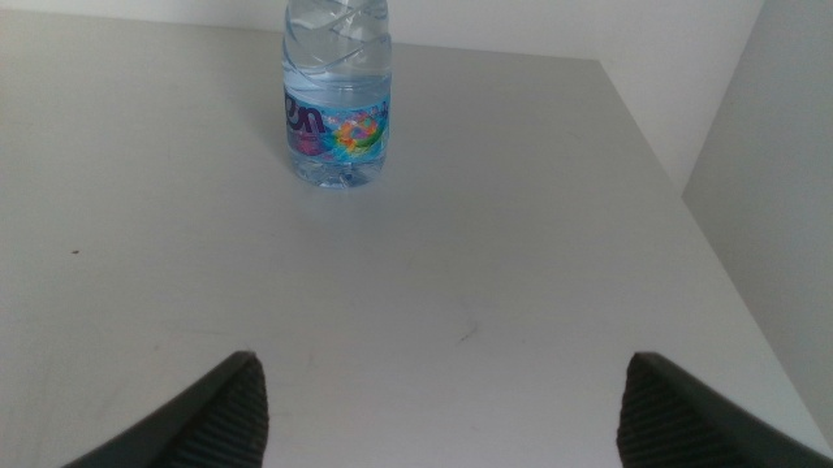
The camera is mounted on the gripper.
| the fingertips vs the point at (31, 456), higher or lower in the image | higher |
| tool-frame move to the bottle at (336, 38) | 51 mm left, 62 mm up and 239 mm forward |
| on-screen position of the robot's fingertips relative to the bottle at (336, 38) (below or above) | below |
